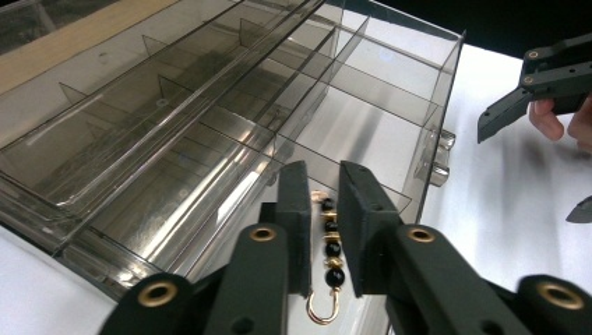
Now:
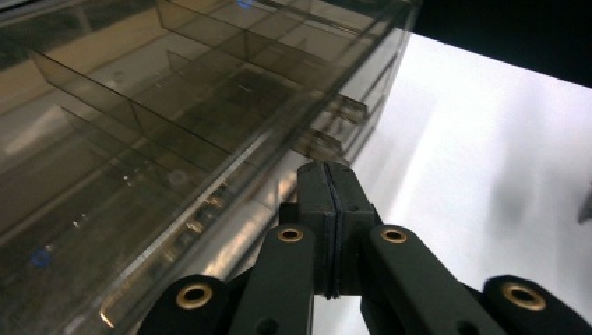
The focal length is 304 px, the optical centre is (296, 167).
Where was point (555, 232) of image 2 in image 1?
[469, 165]
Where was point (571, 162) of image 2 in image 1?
hidden
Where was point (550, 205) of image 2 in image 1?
[468, 146]
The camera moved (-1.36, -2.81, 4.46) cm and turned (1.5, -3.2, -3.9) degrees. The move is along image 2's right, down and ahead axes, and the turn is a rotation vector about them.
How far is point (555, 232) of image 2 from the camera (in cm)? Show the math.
Match in image 1: (469, 165)
Lens distortion: small
Without the rotation = (469, 165) rotated by (-1.5, 3.2, 3.9) degrees = (492, 186)
Parallax in x = 492 − 555 = -63 px
Pixels from centre = 492 − 296 = 196 px
Depth = (focal length × move right − pixels from centre × move ahead) ÷ parallax = (304 × (-1.36) − 196 × 4.46) ÷ (-63) = (-413.44 − 874.16) ÷ (-63) = -1287.6 ÷ (-63) = 20.4 cm
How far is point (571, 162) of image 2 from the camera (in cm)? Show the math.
Match in image 1: hidden, so can't triangulate
Estimated depth ≈ 24.6 cm
